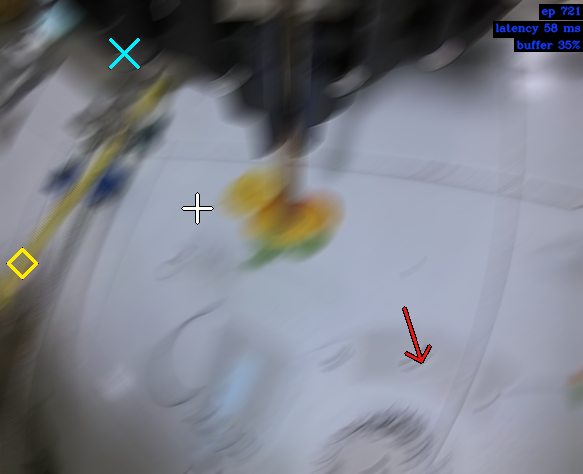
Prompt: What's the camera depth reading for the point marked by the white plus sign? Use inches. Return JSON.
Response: {"answer_in": 10.0}

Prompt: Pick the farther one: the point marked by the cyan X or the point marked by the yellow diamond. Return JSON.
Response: {"answer": "point marked by the yellow diamond"}

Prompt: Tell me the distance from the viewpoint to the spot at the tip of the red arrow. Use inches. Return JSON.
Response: {"answer_in": 5.2}

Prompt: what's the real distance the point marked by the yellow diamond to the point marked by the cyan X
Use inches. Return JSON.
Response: {"answer_in": 15.2}

